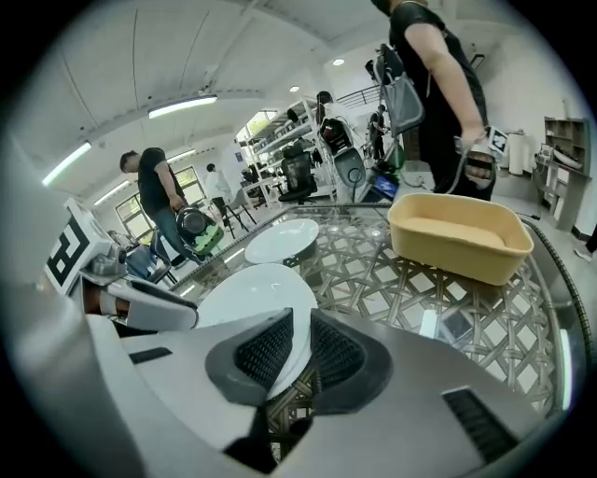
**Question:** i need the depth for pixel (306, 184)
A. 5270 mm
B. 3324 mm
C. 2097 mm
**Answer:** C

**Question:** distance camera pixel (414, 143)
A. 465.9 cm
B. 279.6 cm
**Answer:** B

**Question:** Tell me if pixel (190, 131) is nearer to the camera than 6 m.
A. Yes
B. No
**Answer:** A

